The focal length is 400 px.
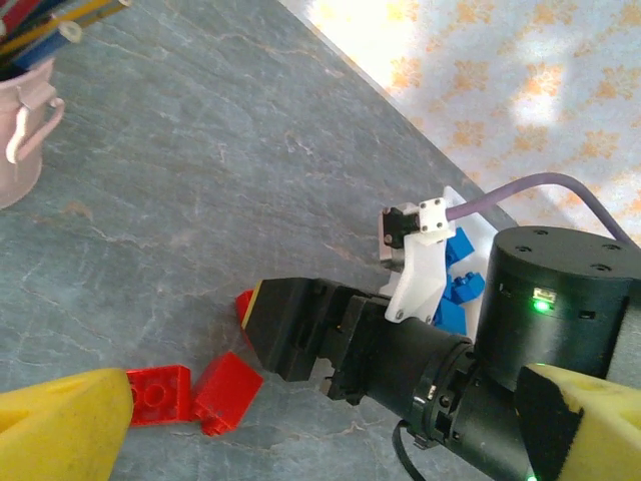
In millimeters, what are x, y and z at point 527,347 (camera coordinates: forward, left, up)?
(155, -84, -42)

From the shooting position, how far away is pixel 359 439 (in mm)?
327

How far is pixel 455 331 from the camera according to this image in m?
0.405

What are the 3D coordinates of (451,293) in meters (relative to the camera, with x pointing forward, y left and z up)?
(0.431, -0.149, -0.057)

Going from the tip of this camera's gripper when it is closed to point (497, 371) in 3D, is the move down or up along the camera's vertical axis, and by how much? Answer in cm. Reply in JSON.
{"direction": "down", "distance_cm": 2.1}

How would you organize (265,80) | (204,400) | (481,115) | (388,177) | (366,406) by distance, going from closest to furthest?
1. (204,400)
2. (366,406)
3. (265,80)
4. (388,177)
5. (481,115)

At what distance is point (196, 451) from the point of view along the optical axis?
10.01 inches

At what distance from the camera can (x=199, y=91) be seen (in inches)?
15.26

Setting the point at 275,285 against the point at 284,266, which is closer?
the point at 275,285

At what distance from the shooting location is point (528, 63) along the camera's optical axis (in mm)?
538

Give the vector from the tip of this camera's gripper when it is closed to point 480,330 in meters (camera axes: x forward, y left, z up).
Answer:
(0.084, -0.073, -0.006)

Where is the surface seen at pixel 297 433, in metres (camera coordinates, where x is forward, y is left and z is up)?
(0.298, 0.013, -0.146)

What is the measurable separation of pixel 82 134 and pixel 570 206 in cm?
72.3

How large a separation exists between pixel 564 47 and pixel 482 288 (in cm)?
34.7

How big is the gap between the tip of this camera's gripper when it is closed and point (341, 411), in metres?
0.258

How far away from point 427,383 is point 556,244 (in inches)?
3.44

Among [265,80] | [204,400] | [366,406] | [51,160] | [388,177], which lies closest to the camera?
[204,400]

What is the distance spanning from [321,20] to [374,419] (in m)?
0.534

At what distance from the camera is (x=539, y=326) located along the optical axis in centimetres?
15.0

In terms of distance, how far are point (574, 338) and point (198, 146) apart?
0.319 metres

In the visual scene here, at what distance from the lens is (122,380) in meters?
0.093

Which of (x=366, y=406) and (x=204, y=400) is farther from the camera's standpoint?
(x=366, y=406)

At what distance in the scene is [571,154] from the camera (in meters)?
0.610

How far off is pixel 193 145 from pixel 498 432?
31.5 cm

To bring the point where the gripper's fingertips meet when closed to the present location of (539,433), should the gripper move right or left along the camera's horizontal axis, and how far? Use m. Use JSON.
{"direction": "right", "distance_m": 0.047}

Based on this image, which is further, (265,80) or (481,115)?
(481,115)

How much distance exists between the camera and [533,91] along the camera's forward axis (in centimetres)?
56.2
